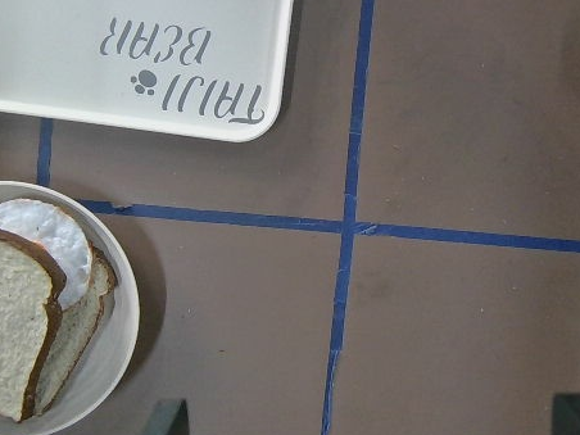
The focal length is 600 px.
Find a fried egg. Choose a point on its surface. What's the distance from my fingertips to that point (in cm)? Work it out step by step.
Where the fingertips would meet: pixel (366, 409), depth ~ 16.0 cm
Fried egg: pixel (32, 220), depth ~ 44.9 cm
Forward = object depth - fingertip depth = 44.9 - 16.0 = 28.9 cm
Right of the fingertips ~ -23.0 cm
Down from the fingertips ~ -3.9 cm
Distance = sqrt(forward**2 + right**2 + down**2) = sqrt(28.9**2 + (-23.0)**2 + (-3.9)**2) = 37.1 cm
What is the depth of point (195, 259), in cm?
47.9
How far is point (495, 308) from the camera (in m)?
0.494
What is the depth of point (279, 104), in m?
0.466
